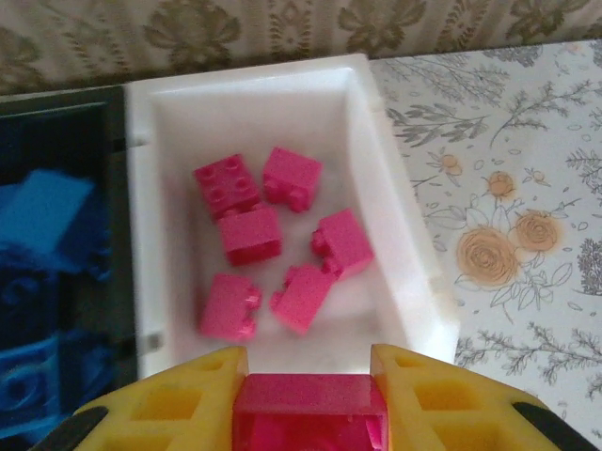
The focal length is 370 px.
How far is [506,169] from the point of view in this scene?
10.25 inches

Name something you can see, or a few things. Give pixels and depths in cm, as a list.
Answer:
- white tray (399,216): 16.0 cm
- magenta brick (310,418): 7.3 cm

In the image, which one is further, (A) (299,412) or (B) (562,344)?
(B) (562,344)

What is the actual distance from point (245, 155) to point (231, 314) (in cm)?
9.9

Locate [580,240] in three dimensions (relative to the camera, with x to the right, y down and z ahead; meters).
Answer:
(0.185, 0.010, 0.243)

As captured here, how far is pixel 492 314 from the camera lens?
0.223 m

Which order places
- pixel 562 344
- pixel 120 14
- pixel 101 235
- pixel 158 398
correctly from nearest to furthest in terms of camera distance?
pixel 158 398 → pixel 101 235 → pixel 562 344 → pixel 120 14

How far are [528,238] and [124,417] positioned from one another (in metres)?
0.256

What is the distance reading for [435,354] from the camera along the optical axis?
150 mm

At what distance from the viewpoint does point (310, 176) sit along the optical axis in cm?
21.3

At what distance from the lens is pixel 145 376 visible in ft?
0.427

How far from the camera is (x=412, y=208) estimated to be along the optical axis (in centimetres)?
16.1

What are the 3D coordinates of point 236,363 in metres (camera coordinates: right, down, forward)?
(-0.015, 0.030, 0.080)

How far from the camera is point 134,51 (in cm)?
26.9

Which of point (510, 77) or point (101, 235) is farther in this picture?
point (510, 77)

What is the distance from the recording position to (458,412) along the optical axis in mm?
60

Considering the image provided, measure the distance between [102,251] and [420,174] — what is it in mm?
207

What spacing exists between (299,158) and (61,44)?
0.633 ft
